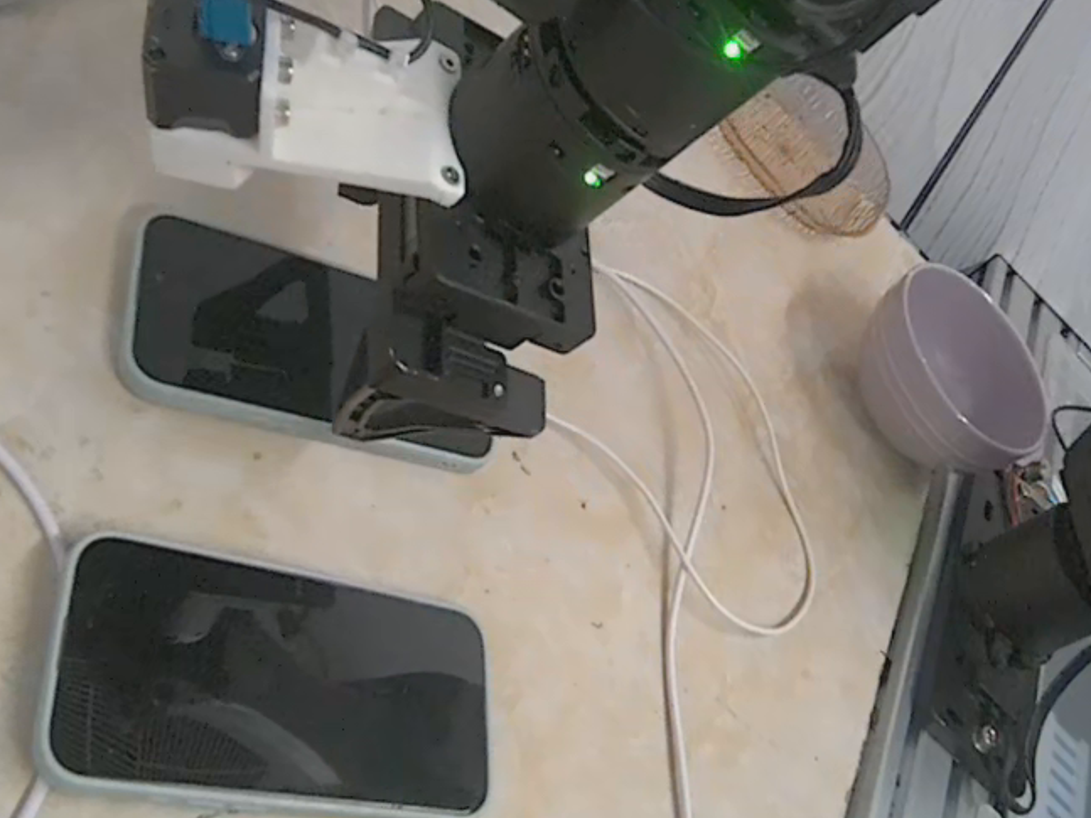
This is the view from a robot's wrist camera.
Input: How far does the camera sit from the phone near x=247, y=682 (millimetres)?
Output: 354 millimetres.
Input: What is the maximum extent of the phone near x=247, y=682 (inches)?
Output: 5.7 inches.
